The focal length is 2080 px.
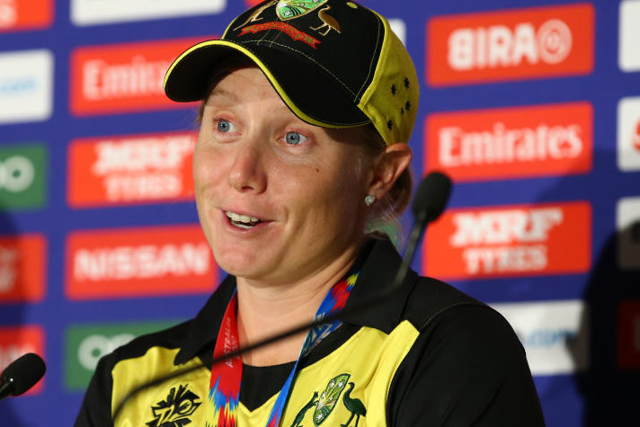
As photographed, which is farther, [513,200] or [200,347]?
[513,200]

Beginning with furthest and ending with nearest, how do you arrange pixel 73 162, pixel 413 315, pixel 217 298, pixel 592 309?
pixel 73 162 → pixel 592 309 → pixel 217 298 → pixel 413 315

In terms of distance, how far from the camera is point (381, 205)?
9.81ft

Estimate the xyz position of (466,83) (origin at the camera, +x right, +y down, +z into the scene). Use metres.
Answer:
(0.31, -0.27, 4.36)

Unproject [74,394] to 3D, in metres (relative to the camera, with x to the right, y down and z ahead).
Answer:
(-0.57, 0.42, 4.79)

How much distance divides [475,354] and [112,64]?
2607 millimetres

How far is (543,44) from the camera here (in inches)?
168

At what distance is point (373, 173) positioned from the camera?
289 centimetres

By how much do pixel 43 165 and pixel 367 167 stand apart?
2.27m

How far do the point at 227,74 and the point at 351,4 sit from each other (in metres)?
0.20

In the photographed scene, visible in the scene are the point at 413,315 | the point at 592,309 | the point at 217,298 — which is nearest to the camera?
the point at 413,315

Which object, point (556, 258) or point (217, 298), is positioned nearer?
point (217, 298)

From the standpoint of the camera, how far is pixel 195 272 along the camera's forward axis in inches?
185

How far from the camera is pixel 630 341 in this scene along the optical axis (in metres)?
4.01

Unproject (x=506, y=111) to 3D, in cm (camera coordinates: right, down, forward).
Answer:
(38, -21, 427)

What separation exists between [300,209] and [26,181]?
2.41 m

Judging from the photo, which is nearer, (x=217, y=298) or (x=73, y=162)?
(x=217, y=298)

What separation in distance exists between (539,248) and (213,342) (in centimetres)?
132

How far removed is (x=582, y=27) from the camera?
4.21 metres

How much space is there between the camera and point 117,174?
485 centimetres

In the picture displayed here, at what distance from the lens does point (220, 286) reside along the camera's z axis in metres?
3.19

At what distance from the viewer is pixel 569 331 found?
409 cm

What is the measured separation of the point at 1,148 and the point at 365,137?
241 centimetres
